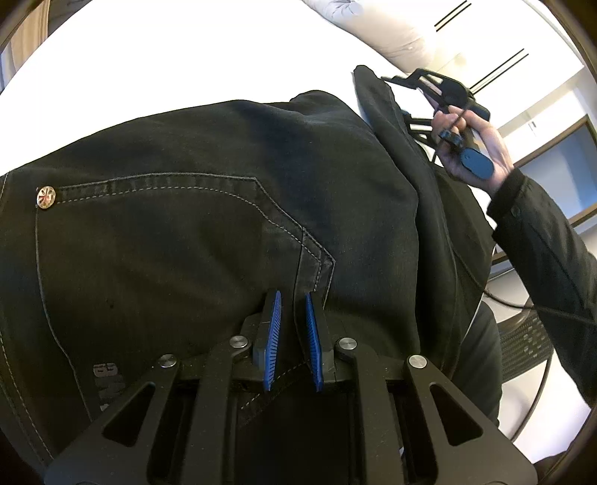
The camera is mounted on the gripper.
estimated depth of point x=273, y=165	137 mm
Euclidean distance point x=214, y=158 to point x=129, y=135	53 mm
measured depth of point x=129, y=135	92 mm
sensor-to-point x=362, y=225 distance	143 mm
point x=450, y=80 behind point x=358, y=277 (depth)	56 mm
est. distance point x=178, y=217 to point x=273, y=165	67 mm
